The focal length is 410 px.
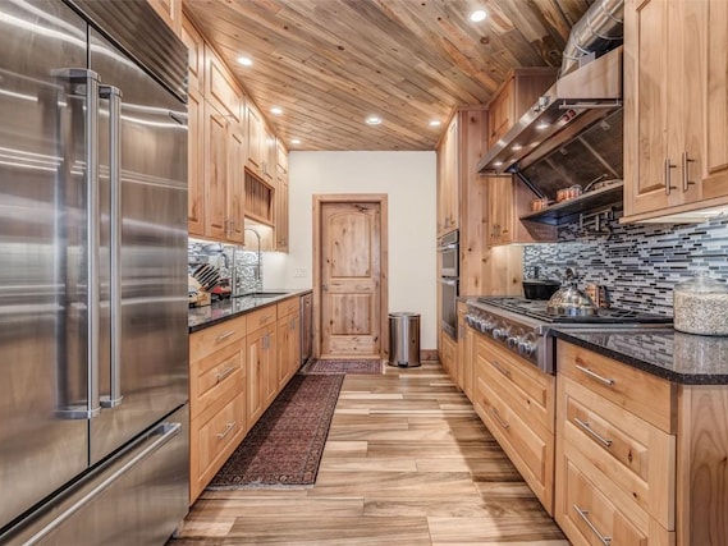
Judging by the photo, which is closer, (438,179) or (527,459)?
(527,459)

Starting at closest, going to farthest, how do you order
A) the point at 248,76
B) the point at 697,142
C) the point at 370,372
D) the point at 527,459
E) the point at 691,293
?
the point at 697,142 → the point at 691,293 → the point at 527,459 → the point at 248,76 → the point at 370,372

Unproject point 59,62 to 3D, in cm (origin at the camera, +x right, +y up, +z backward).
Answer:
(-77, 53, -107)

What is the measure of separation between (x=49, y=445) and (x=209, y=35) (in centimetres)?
255

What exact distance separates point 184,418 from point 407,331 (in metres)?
3.25

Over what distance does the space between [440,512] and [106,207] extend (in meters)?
1.87

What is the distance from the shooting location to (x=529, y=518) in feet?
6.15

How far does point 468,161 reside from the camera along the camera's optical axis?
3786 mm

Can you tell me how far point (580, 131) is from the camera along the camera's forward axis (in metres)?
2.15

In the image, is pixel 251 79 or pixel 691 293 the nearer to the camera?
pixel 691 293

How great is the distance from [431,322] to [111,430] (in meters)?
4.21

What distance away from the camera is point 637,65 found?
5.13ft

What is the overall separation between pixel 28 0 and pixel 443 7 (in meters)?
2.05

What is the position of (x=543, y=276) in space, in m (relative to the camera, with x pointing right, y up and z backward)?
(1.47, -0.03, -3.32)

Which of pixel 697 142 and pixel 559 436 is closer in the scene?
pixel 697 142

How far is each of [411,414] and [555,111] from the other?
2.33 metres

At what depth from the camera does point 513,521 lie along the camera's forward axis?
1856 mm

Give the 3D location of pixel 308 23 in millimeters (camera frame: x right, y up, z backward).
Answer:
(-338, 1545, -2554)

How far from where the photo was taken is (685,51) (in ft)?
4.31

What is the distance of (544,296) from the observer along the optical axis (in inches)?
115

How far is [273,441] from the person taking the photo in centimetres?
270

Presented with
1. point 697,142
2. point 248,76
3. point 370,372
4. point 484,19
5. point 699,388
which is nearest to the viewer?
point 699,388

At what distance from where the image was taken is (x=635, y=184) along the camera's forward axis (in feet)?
5.23
